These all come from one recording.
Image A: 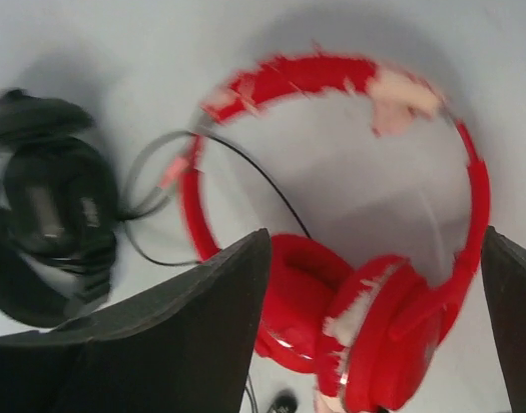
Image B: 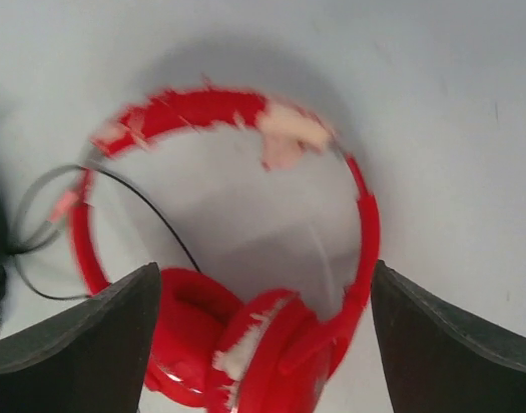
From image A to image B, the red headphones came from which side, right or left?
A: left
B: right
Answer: B
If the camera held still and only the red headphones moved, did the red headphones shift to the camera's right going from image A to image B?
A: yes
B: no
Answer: B
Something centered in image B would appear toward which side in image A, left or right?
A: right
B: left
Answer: A
